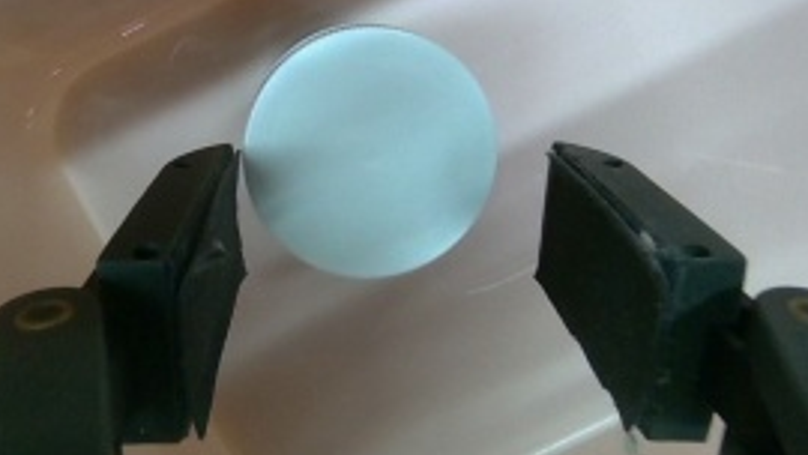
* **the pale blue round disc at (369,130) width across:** 0.035 m
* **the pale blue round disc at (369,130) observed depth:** 0.091 m
